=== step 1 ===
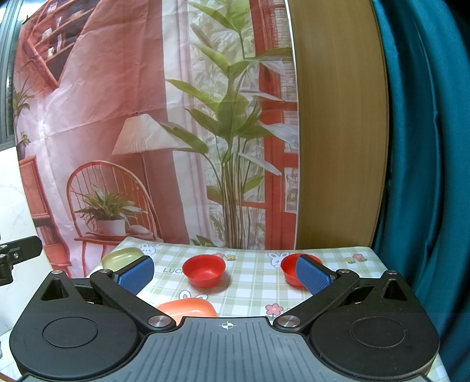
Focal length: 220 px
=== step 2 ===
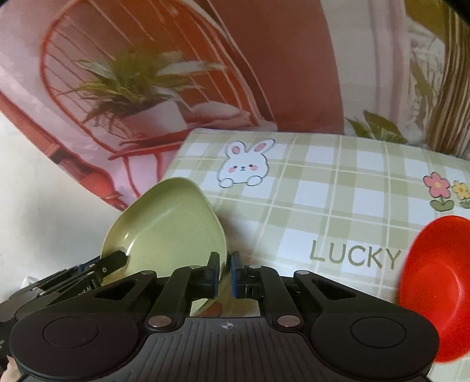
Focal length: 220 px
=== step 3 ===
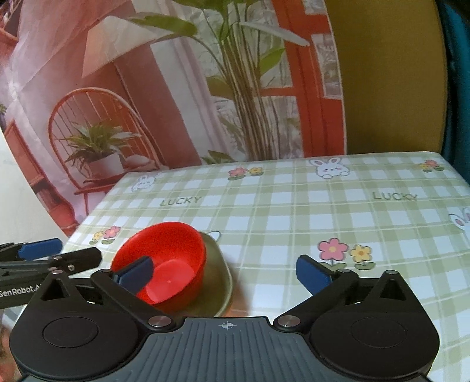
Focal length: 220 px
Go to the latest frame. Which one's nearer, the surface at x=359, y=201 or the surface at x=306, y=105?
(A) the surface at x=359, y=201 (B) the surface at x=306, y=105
(A) the surface at x=359, y=201

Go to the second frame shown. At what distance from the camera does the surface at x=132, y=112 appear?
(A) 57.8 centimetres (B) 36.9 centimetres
(B) 36.9 centimetres

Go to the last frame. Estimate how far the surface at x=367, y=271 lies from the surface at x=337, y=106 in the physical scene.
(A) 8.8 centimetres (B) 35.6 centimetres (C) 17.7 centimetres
(B) 35.6 centimetres

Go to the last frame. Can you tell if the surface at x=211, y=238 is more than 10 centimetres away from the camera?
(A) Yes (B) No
(A) Yes

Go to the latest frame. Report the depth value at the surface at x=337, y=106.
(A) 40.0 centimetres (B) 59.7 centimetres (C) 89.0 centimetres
(A) 40.0 centimetres

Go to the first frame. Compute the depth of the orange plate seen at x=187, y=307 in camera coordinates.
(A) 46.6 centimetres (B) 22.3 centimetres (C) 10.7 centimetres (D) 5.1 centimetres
(A) 46.6 centimetres

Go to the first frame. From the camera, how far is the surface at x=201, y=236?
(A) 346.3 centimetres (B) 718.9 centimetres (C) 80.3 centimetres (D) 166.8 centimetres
(C) 80.3 centimetres

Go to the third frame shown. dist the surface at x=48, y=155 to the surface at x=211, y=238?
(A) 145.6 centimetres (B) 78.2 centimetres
(B) 78.2 centimetres

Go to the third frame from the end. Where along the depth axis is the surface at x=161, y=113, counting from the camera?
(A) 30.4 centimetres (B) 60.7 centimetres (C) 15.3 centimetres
(B) 60.7 centimetres

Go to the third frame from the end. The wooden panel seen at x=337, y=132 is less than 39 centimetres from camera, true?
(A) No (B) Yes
(A) No

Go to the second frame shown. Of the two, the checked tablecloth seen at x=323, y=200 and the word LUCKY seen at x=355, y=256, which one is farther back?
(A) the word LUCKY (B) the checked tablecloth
(B) the checked tablecloth

